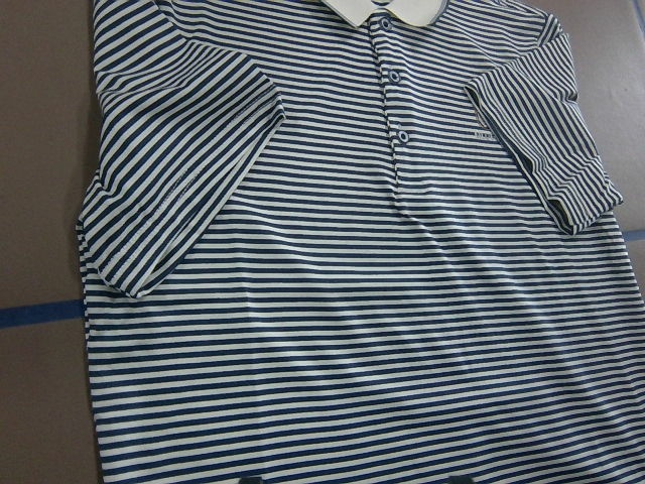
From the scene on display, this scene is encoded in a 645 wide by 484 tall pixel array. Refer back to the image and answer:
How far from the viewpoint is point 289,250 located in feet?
1.016

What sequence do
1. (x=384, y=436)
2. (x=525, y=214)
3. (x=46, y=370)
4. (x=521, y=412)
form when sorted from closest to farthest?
(x=46, y=370), (x=384, y=436), (x=521, y=412), (x=525, y=214)

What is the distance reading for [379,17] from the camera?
0.381m

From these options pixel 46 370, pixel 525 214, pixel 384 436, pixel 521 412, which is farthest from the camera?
pixel 525 214

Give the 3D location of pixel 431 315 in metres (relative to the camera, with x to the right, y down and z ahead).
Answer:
(0.079, 0.051, 0.342)

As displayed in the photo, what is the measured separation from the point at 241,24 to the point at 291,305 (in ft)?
0.670

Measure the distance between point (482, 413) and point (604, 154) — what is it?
0.986 feet

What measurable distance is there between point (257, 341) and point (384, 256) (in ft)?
0.361

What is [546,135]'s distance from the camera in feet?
1.429

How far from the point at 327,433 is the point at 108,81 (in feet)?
0.839

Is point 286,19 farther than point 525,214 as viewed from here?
No

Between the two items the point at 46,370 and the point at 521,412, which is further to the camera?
the point at 521,412

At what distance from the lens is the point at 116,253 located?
0.261 meters

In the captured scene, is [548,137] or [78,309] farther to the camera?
[548,137]

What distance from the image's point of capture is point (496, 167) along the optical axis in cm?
40.2

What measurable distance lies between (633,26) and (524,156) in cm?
29.3

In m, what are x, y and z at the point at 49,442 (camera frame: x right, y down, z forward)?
(-0.138, 0.100, 0.235)

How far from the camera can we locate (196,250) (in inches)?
11.25

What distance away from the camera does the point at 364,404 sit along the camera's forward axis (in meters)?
0.305

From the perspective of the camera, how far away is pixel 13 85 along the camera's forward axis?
0.269 meters

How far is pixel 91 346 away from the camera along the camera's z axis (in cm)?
25.2

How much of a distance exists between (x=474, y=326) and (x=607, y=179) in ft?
0.673

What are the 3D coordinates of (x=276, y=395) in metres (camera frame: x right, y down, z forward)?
(-0.028, 0.091, 0.284)
